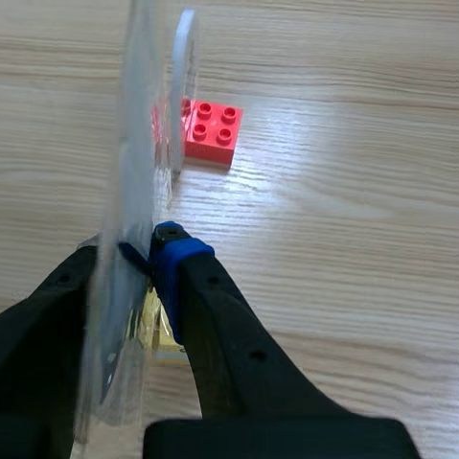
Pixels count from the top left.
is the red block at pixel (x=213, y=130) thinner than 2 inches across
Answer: yes
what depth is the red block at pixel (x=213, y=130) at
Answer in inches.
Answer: 9.6
